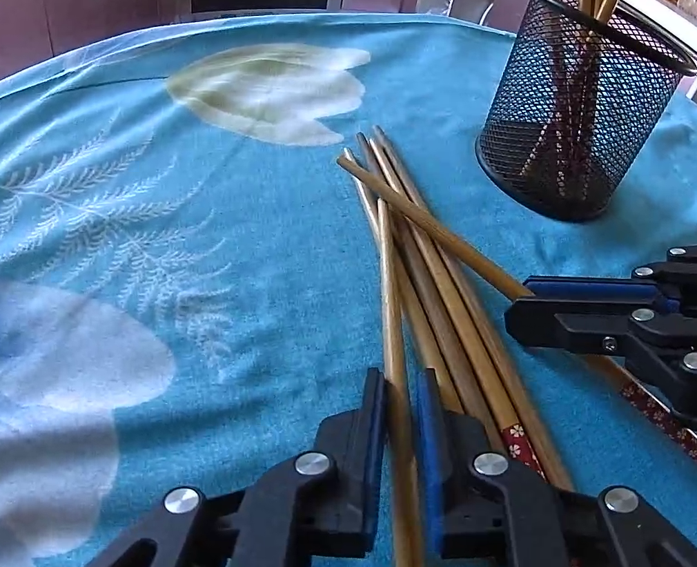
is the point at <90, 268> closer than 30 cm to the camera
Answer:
yes
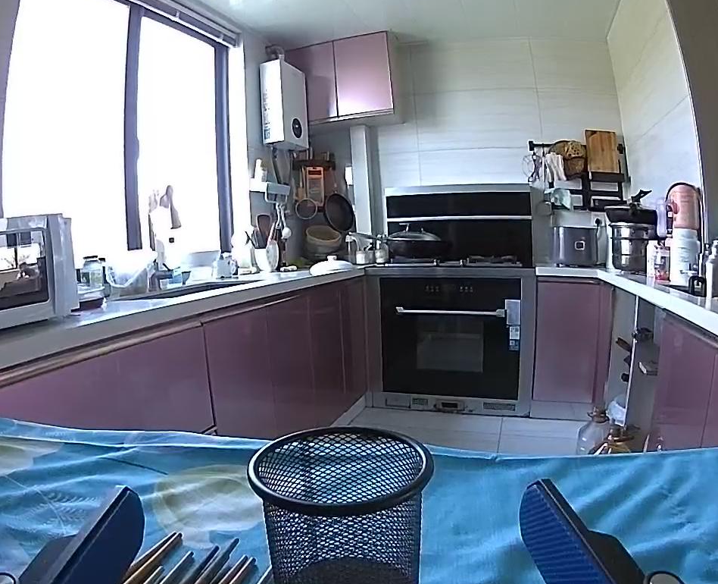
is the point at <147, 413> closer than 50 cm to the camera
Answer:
no
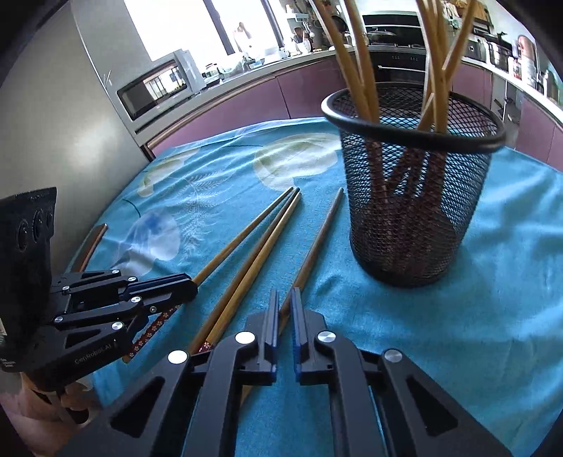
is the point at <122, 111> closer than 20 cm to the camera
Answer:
no
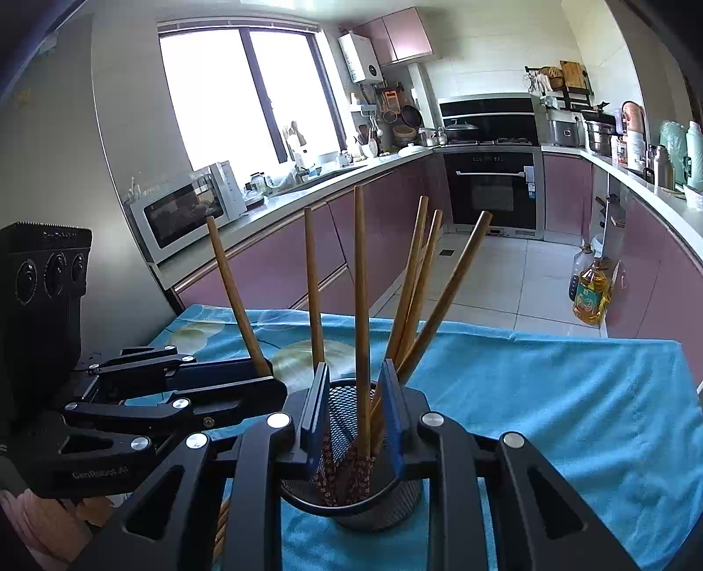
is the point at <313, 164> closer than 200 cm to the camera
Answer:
yes
